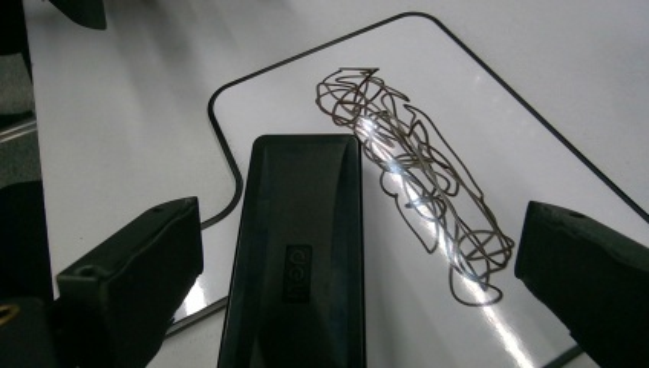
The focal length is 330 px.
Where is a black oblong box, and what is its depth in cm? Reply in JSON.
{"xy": [296, 302], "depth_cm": 11.6}
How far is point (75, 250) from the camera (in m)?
0.167
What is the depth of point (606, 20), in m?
0.217
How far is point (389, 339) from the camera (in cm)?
13.6
